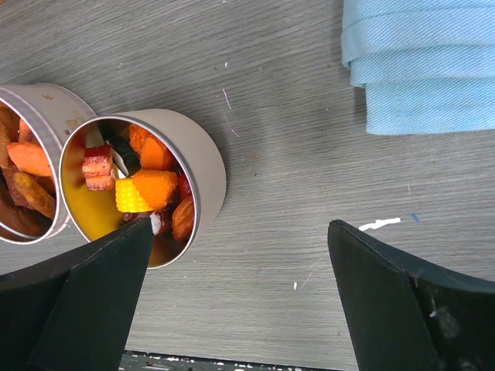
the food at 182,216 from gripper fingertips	3.4 in
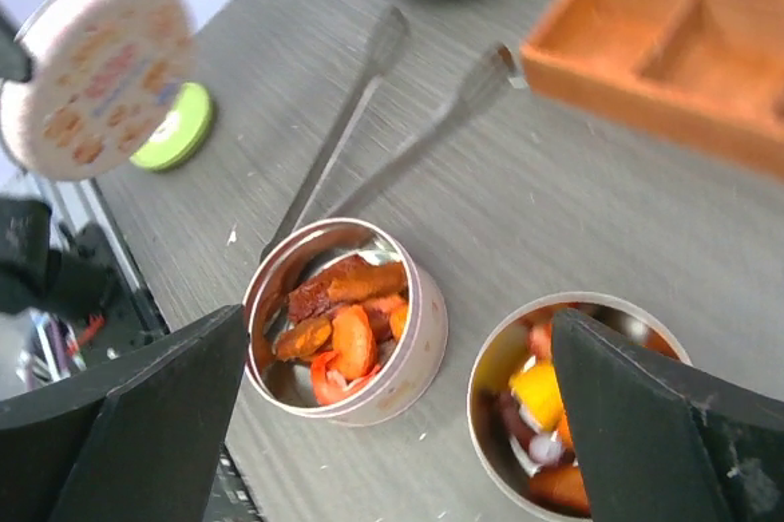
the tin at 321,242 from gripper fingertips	10.6 in
